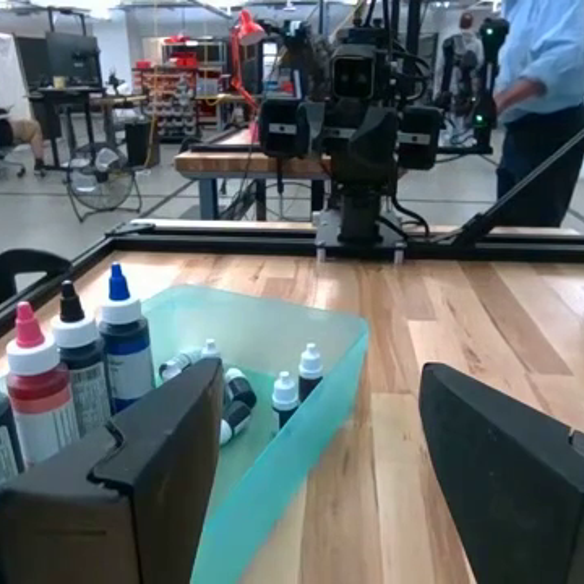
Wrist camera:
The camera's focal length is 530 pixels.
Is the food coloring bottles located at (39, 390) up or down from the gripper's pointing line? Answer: down
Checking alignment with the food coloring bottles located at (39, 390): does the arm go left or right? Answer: left
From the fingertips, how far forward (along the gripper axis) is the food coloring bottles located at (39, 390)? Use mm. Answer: 167
